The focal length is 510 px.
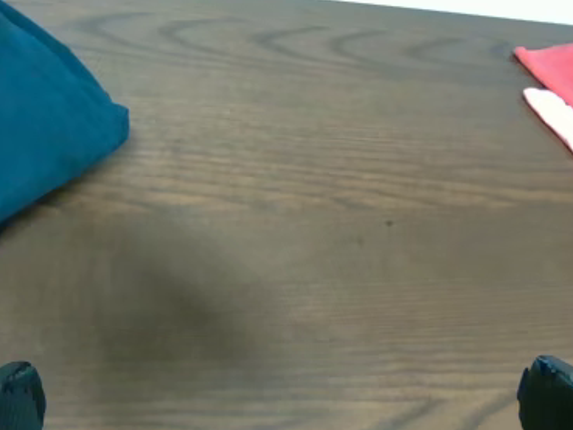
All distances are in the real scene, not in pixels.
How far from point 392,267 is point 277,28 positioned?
34.0 centimetres

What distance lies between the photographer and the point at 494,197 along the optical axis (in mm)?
525

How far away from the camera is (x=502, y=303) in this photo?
0.450m

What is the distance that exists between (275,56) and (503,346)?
1.274ft

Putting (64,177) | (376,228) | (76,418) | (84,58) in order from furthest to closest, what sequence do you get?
(84,58) > (376,228) > (64,177) > (76,418)

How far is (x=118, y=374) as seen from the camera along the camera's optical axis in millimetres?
347

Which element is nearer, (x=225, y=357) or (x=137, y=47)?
(x=225, y=357)

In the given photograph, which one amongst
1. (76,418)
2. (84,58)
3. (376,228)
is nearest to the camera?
(76,418)

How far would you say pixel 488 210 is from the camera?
513mm

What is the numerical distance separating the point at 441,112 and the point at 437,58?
0.107 metres

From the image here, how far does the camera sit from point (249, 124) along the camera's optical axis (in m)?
0.512

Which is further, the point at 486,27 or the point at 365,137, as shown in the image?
the point at 486,27

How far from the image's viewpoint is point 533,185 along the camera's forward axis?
0.549 m

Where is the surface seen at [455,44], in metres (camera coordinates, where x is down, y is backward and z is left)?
(-0.232, -0.682, -0.230)

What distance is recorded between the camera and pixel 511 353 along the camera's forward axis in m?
0.422

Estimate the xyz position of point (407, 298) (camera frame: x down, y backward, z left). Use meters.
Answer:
(0.071, -0.432, -0.103)

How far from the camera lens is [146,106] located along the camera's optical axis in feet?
1.634

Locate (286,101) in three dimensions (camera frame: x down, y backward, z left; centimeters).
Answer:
(-12.3, -54.4, 0.0)

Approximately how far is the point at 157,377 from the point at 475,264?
0.298 metres

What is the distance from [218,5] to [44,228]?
1.201ft

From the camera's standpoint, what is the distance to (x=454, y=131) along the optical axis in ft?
1.885

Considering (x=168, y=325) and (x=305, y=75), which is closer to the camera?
(x=168, y=325)

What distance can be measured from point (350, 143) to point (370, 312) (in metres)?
0.191
